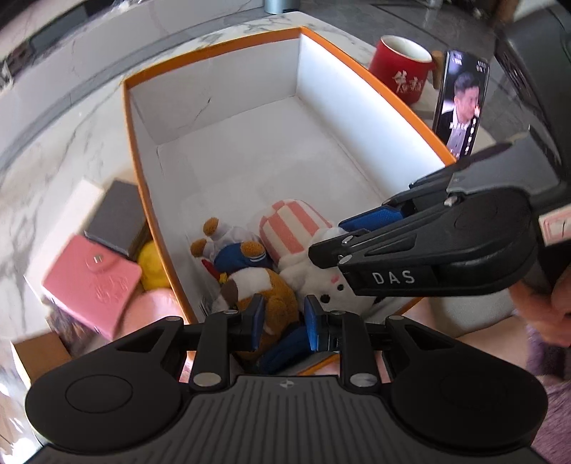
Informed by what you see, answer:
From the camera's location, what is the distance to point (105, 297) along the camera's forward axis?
7.22 inches

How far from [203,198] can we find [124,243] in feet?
0.31

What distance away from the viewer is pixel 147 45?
4.032 ft

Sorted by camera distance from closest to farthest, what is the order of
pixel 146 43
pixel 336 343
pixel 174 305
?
1. pixel 336 343
2. pixel 174 305
3. pixel 146 43

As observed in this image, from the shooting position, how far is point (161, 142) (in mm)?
295

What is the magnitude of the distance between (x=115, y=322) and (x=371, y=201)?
0.26 m

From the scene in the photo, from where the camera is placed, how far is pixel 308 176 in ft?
0.92

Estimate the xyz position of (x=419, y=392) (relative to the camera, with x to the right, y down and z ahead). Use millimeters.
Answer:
(30, 37, 51)

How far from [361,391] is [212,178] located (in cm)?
26.1

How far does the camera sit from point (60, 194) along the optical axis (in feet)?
0.99

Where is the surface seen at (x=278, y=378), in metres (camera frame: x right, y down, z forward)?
(-0.003, 0.036, 0.062)

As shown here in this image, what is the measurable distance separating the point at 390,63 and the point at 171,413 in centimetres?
36.9

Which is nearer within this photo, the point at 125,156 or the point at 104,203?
the point at 104,203

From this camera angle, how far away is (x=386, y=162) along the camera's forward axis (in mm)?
242

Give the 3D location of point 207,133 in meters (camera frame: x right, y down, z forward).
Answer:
(-0.101, -0.123, 0.303)

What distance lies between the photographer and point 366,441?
0.04 metres

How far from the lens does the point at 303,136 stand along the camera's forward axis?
29.9 centimetres

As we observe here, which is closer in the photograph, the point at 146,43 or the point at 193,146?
the point at 193,146

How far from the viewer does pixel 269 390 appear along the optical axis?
0.06 meters

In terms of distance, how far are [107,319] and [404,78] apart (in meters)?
0.40

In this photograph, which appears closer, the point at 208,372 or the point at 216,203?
the point at 208,372

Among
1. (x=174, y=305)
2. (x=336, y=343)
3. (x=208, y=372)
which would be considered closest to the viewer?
(x=208, y=372)

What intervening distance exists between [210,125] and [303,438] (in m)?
0.34
